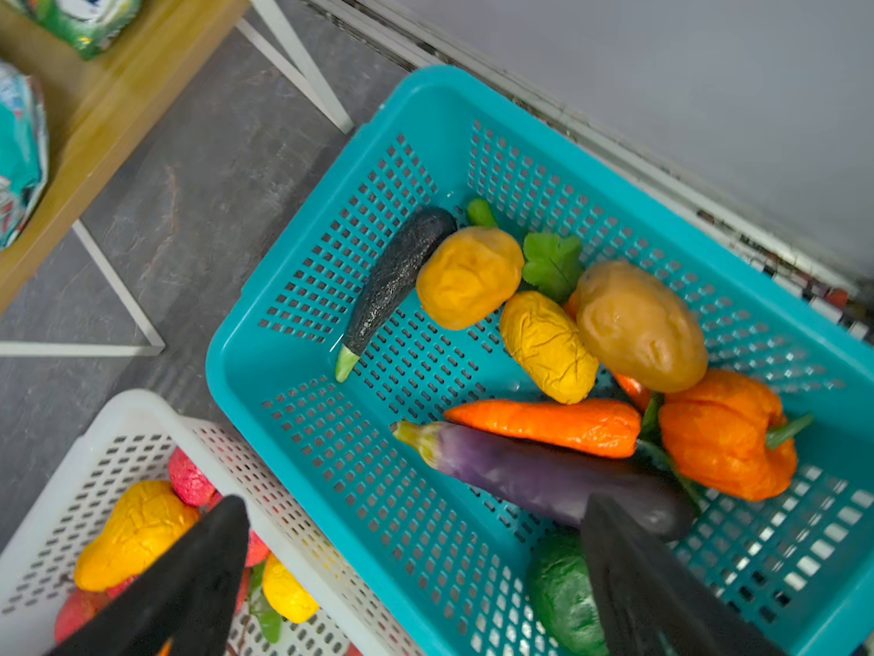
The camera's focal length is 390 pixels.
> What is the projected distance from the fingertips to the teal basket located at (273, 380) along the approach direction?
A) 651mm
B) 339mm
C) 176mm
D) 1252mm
C
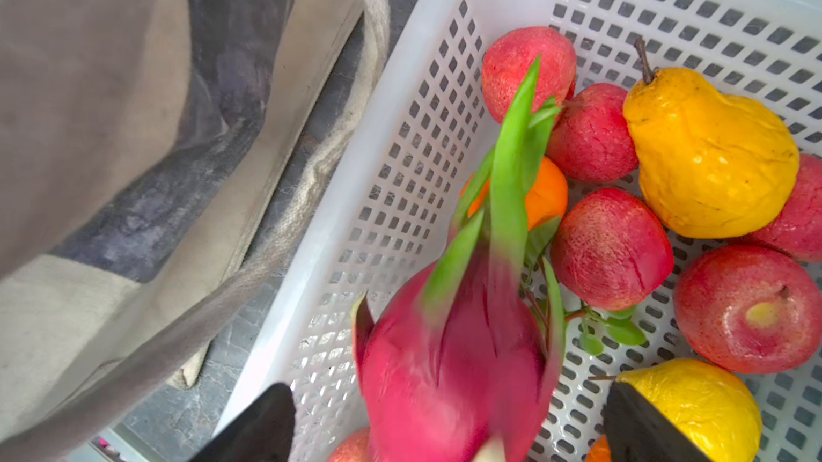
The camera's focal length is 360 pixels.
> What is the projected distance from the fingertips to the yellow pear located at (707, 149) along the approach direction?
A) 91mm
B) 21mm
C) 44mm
A
